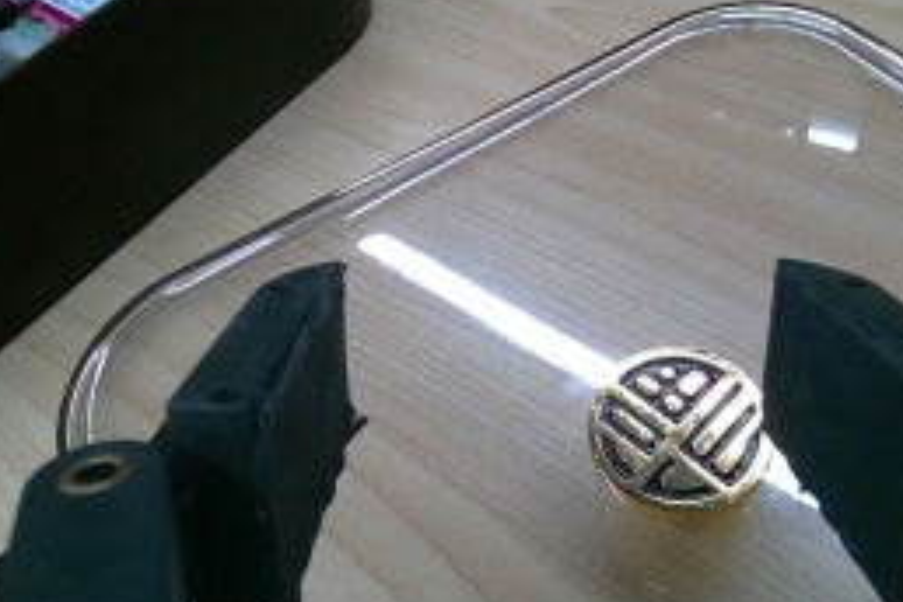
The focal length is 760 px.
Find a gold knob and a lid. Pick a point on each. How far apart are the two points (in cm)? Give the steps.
Gold knob: at (673, 428), depth ≈ 13.8 cm
Lid: at (803, 155), depth ≈ 21.0 cm
Offset across the image ≈ 8.0 cm
Depth offset = 21.0 - 13.8 = 7.2 cm
Distance = √(offset across the image² + depth offset²) = √(8.0² + 7.2²) = 10.8 cm
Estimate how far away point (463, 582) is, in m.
0.158
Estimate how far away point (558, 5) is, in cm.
27.6
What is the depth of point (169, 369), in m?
0.209
